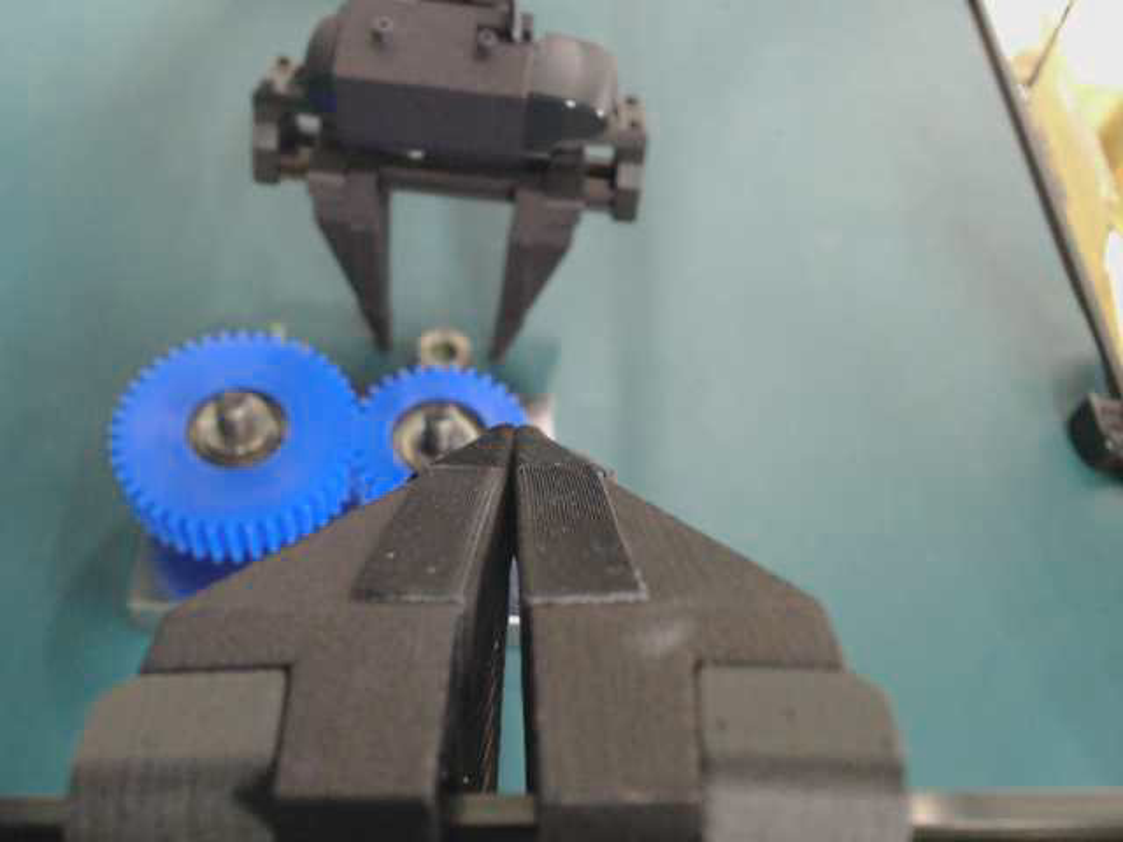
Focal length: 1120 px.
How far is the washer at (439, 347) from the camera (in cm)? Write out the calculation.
Actual size: about 2.3 cm
Edges: (418, 347), (471, 347)
Apparent size = 471 - 418 = 53 px
Distance = focal length * actual size / apparent size = 1120 * 2.3 / 53 = 48.6 cm
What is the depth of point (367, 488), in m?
0.376
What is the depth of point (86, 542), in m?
0.417
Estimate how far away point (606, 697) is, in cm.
8.3
